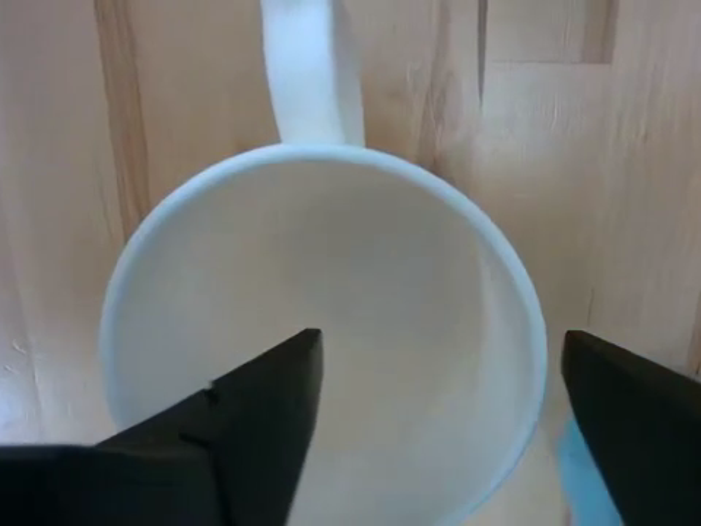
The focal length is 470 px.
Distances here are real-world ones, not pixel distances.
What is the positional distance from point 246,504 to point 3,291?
8.39 inches

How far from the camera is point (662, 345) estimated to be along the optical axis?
0.203 m

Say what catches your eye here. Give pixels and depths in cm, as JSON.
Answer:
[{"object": "white mug", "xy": [383, 292], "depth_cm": 16.9}]

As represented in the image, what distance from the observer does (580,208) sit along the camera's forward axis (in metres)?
0.194

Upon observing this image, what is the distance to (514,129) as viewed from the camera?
19.1 centimetres

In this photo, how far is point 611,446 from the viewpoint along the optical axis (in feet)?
0.266

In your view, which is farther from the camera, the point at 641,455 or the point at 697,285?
the point at 697,285

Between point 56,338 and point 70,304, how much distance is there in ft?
0.061

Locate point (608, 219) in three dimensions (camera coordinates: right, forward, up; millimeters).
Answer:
(112, 194, 19)

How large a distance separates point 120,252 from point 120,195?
0.99 inches

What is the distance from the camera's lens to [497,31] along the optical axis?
0.183m

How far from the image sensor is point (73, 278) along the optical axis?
0.734ft

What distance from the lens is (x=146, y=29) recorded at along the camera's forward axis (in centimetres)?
19.8

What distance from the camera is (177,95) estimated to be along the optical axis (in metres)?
0.202

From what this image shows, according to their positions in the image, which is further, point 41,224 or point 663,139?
point 41,224

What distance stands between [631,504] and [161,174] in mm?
201

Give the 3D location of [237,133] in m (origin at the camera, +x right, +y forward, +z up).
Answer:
(-0.046, 0.203, 0.054)
